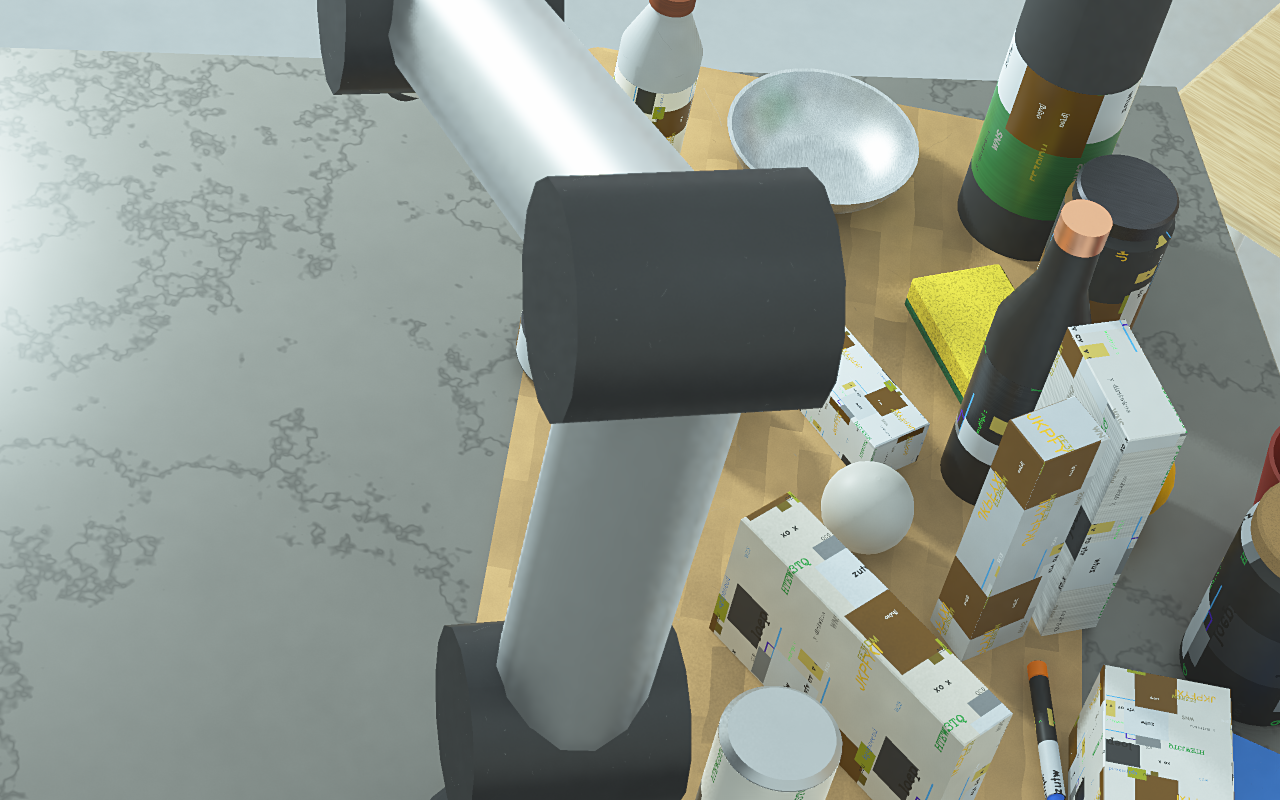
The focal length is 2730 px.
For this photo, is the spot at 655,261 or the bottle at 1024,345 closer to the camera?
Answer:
The spot at 655,261
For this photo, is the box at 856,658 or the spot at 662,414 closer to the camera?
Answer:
The spot at 662,414
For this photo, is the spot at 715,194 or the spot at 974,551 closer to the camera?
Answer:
The spot at 715,194
